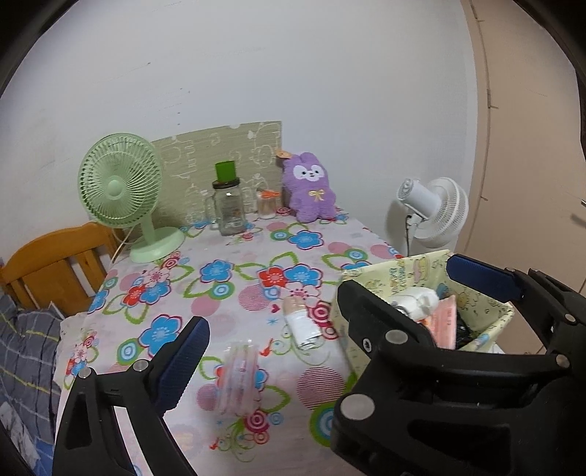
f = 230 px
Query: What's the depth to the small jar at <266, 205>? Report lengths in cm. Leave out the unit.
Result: 62.9
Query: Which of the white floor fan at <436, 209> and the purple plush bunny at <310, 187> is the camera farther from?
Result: white floor fan
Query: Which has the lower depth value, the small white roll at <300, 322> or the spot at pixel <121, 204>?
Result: small white roll at <300, 322>
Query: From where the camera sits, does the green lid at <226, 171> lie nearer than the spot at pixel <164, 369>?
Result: nope
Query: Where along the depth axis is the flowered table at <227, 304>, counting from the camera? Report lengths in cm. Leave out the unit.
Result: 35.9
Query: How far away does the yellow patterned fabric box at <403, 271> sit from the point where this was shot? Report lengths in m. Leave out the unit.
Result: 0.279
